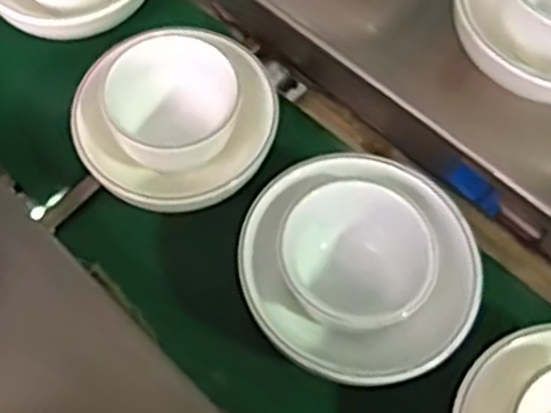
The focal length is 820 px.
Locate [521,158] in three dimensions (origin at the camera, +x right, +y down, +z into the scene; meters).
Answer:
(0.152, -0.031, 0.535)

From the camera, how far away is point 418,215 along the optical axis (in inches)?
16.75

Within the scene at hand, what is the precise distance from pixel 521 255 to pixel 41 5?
1.070ft

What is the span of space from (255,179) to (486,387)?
15.5 cm

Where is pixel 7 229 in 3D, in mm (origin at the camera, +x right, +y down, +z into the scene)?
(-155, 13, 467)

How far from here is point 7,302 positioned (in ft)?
1.512

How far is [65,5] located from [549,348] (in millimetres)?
332

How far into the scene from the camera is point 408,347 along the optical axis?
440 mm

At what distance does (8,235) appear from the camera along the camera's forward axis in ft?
1.528

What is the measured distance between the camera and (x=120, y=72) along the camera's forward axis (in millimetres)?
454

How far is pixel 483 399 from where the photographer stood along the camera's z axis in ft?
1.408

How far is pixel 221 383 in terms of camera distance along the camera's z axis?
17.55 inches

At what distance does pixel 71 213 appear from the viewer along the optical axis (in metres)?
0.481

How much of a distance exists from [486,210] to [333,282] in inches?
4.04

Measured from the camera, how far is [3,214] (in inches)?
18.42

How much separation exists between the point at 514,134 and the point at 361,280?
152 millimetres

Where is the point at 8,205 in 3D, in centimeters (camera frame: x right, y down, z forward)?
(-15.6, -0.1, 46.9)
